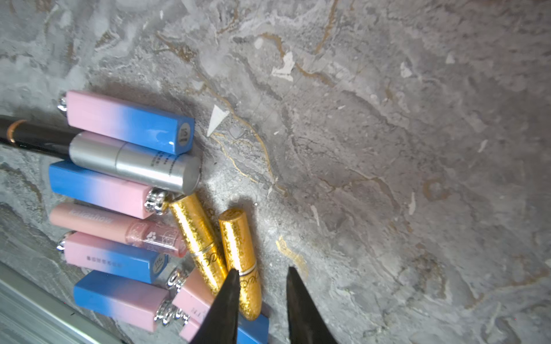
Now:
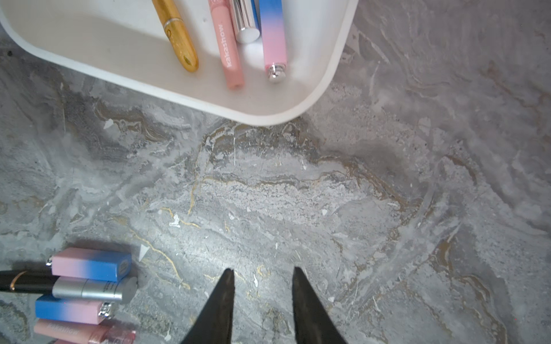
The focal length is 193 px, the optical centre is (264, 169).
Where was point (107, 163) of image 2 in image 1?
out of view
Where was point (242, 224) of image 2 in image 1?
[425, 89]
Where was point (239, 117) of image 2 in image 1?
out of view
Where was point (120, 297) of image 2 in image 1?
[178, 182]
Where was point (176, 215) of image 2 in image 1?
[289, 54]
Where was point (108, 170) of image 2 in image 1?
out of view
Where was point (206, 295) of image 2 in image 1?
[313, 213]
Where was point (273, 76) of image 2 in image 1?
out of view
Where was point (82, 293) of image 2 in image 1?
[116, 164]
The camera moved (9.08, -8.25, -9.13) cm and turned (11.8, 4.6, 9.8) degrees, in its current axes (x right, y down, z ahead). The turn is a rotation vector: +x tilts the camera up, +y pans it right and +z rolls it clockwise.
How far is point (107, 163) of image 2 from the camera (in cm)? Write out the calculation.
In image 1: out of view, so can't triangulate
Depth ~ 20.7 cm
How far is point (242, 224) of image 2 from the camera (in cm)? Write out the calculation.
In image 1: (425, 89)
Lens distortion: small
Without the rotation = (425, 89) rotated by (-11.8, -4.6, -9.8) degrees = (380, 114)
Parallax in x = 380 - 242 = 138 px
Pixels from centre = 380 - 264 = 116 px
Depth = (focal length * move right - pixels from centre * move ahead) / parallax = (193 * 9.08 - 116 * (-9.13)) / 138 = (1752.44 - (-1059.08)) / 138 = 2811.52 / 138 = 20.4 cm
